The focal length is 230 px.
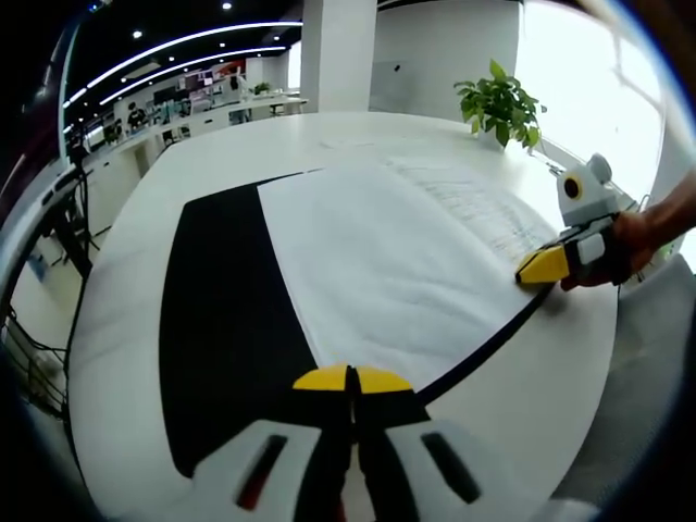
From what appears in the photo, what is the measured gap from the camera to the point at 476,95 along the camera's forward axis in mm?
615

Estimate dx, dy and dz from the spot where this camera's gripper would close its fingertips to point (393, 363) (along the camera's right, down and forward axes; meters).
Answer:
(0.022, 0.002, 0.008)

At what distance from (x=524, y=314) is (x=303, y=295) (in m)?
0.183

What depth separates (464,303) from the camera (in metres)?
0.153

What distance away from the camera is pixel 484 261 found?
186 millimetres

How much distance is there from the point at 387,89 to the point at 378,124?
2.888 metres

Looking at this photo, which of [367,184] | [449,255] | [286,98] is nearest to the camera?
[449,255]

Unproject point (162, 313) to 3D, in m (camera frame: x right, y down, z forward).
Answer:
(-0.150, 0.042, 0.133)

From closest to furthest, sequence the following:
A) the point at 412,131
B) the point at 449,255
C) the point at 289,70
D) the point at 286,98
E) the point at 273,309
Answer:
the point at 273,309, the point at 449,255, the point at 412,131, the point at 286,98, the point at 289,70

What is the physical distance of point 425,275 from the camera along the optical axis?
0.569ft

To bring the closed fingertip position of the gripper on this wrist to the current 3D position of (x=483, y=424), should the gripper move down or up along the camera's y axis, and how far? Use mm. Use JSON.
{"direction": "down", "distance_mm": 39}

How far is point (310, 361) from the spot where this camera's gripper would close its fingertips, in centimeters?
2.8

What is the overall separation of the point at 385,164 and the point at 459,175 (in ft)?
0.440

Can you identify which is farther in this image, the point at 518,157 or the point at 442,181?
the point at 518,157

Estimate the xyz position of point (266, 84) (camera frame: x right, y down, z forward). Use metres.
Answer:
(-1.915, -4.053, 3.833)

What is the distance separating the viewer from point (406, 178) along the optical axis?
0.986 feet

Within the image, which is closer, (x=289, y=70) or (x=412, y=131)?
(x=412, y=131)

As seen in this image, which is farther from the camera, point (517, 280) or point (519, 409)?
point (517, 280)

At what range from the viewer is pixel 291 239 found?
0.203 m

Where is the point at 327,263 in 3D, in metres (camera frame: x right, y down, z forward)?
(-0.018, 0.002, 0.182)

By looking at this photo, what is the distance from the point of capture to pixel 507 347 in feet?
0.429

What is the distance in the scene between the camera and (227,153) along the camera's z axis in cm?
41.9

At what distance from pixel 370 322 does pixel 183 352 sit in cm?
13.1

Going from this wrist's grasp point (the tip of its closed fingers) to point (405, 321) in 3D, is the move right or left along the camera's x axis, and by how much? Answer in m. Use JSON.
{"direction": "right", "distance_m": 0.032}

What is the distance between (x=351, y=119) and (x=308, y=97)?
2265mm

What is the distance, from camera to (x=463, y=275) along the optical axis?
173mm

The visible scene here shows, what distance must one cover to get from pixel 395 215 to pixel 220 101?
483.0cm
